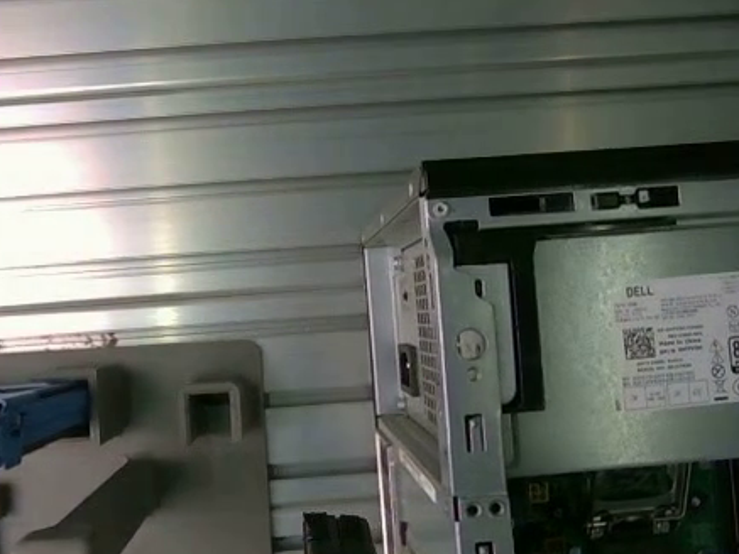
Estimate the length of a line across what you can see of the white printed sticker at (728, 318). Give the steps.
Real span ≈ 4.1 cm
Opposite edges: (725, 274), (736, 401)
Span in the image = √((736 - 725)² + (401 - 274)²) = 127 px
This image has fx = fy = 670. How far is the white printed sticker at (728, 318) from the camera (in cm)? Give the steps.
Distance = focal length × real span / span in the image = 670 × 4.1 / 127 = 21.6 cm
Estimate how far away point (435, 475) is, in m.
0.225
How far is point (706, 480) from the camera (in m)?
0.354
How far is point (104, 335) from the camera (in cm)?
37.3
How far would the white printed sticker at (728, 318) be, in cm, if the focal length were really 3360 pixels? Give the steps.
Distance = focal length × real span / span in the image = 3360 × 4.1 / 127 = 108.5 cm
